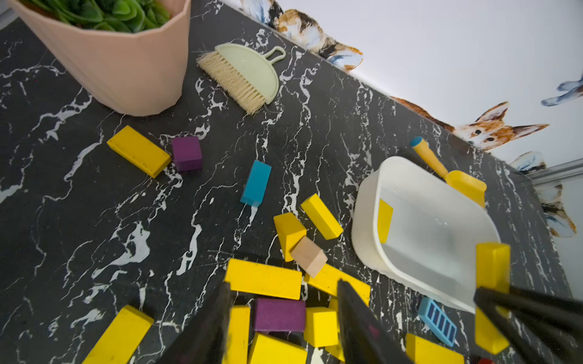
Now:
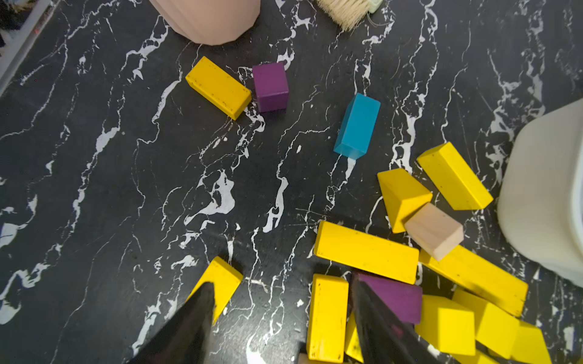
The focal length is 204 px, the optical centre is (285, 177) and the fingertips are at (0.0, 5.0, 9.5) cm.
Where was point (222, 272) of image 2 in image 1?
[132, 319]
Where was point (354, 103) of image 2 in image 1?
[252, 167]
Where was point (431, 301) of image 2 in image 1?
[311, 310]
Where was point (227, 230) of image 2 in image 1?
[140, 278]
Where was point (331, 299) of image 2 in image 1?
[235, 326]
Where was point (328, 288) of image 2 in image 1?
[233, 315]
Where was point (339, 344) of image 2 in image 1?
out of view
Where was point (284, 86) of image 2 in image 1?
[198, 153]
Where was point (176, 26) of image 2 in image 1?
[101, 99]
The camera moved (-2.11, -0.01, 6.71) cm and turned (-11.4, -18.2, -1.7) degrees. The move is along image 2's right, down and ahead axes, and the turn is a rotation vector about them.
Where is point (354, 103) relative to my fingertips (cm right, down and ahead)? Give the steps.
Match in image 1: (252, 167)
Lens distortion: small
With the camera's turn undone = (252, 167) rotated by (11.4, 18.2, 1.7) degrees = (319, 125)
Disparity in x = 319 - 354 = -35 px
Pixels from centre = 319 - 285 = 34 px
Depth = (focal length · move right - pixels from centre · move ahead) / disparity = (204 · (-2.11) - 34 · 6.71) / (-35) = (-430.44 - 228.14) / (-35) = -658.58 / (-35) = 18.8 cm
Right of the camera ≈ 6.4 cm
Down from the camera ≈ -6.4 cm
Offset = (right, down, depth) - fingertips = (6.4, -6.4, 18.8) - (0.0, 5.0, 9.5) = (6.4, -11.4, 9.3) cm
Between the fingers? no
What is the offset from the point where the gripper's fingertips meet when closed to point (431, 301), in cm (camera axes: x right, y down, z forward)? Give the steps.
Match in image 1: (311, 310)
Lens distortion: small
With the camera's turn undone = (311, 310) rotated by (11.4, 18.2, 1.7) degrees = (372, 268)
Disparity in x = 372 - 431 = -59 px
Pixels from centre = 372 - 285 = 87 px
Depth = (focal length · move right - pixels from centre · move ahead) / disparity = (204 · (-2.11) - 87 · 6.71) / (-59) = (-430.44 - 583.77) / (-59) = -1014.21 / (-59) = 17.2 cm
Right of the camera ≈ 12.4 cm
Down from the camera ≈ 9.9 cm
Offset = (right, down, depth) - fingertips = (12.4, 9.9, 17.2) - (0.0, 5.0, 9.5) = (12.4, 4.9, 7.7) cm
Between the fingers? no
